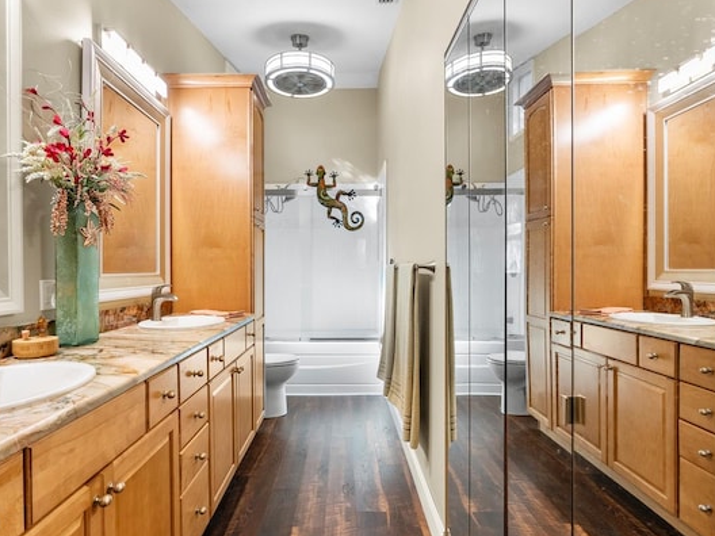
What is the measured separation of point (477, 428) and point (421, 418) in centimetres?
82

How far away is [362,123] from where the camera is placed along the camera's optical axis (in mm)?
4433

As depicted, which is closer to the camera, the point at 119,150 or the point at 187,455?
the point at 187,455

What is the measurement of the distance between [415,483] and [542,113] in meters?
2.08

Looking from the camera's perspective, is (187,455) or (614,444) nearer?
(614,444)

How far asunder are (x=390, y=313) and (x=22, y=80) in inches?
82.7

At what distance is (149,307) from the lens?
249cm

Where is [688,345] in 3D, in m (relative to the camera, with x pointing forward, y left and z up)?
(0.53, -0.37, -0.09)

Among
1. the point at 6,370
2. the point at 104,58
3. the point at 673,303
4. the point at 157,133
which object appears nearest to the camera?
the point at 673,303

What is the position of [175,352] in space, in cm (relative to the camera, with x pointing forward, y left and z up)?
(152, 61, -28)

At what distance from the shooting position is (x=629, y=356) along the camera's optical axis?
65 cm

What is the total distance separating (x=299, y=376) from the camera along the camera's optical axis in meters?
4.15

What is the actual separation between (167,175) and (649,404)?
9.06ft

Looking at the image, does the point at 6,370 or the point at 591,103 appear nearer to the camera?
the point at 591,103

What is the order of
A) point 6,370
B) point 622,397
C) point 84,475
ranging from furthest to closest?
point 6,370, point 84,475, point 622,397

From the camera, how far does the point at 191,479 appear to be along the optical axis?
1.67m

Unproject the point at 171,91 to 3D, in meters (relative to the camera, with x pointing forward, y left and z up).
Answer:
(2.86, 1.16, 1.10)

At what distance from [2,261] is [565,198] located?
165 cm

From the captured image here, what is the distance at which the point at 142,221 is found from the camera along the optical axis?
248cm

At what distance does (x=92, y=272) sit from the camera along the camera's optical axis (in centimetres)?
174

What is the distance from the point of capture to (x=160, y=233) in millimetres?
2695

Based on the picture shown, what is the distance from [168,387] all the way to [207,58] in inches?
114

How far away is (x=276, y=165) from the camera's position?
174 inches
